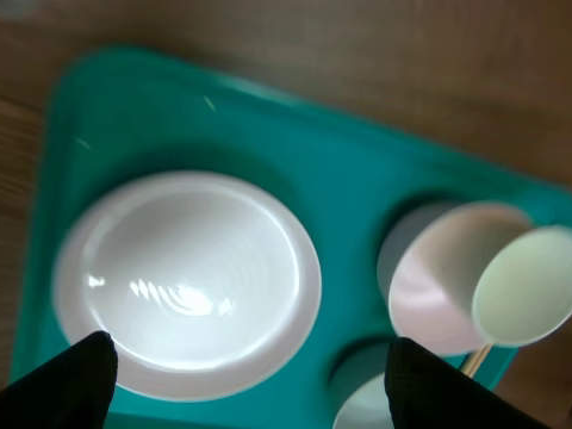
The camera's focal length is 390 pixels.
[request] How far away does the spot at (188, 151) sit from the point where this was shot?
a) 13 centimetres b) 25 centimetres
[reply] b)
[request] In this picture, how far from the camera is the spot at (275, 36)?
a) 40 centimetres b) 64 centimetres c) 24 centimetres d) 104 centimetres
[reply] c)
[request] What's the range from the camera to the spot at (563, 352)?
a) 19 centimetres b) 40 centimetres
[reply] b)
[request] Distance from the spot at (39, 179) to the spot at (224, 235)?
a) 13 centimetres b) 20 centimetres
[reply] a)
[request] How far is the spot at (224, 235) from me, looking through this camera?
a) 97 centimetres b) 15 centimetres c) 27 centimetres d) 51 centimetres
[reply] c)
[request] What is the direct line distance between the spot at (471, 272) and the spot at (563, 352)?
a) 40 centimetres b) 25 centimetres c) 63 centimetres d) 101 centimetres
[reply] b)
